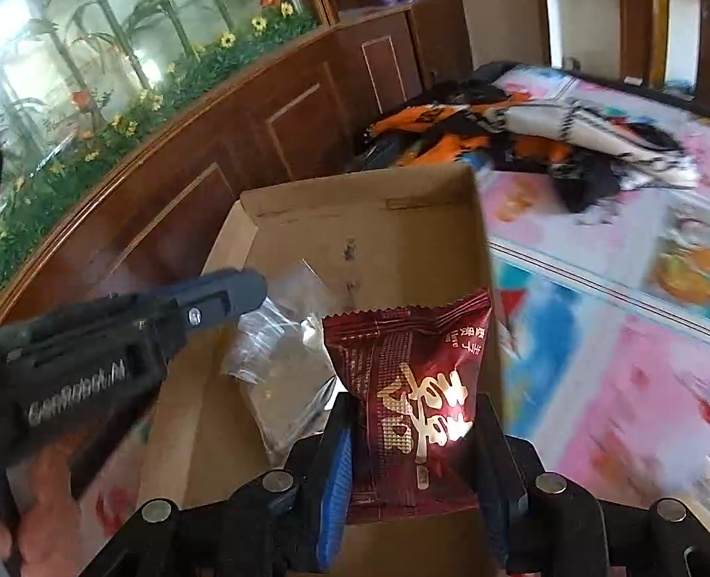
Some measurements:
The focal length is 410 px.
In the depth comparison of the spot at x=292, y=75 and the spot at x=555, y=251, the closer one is the spot at x=555, y=251.
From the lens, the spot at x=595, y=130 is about 0.281 metres away.
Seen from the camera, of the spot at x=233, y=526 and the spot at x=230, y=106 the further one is the spot at x=230, y=106.
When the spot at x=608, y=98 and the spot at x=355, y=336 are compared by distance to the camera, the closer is the spot at x=355, y=336.
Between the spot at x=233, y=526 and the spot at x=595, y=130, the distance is 0.357 metres.
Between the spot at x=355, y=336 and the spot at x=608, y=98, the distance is 0.477 metres.
